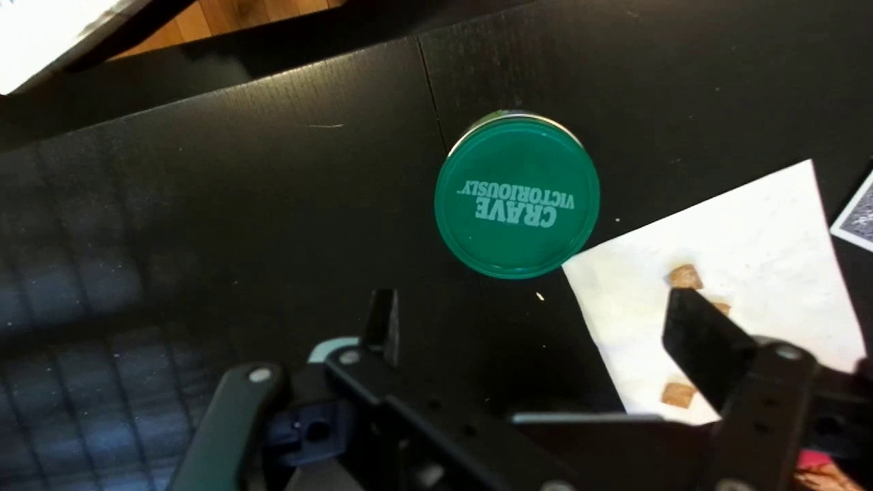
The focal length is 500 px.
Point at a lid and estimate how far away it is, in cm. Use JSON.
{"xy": [516, 197], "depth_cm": 26.9}
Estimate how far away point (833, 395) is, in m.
0.111
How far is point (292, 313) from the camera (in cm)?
39.1
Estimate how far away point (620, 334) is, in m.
0.368
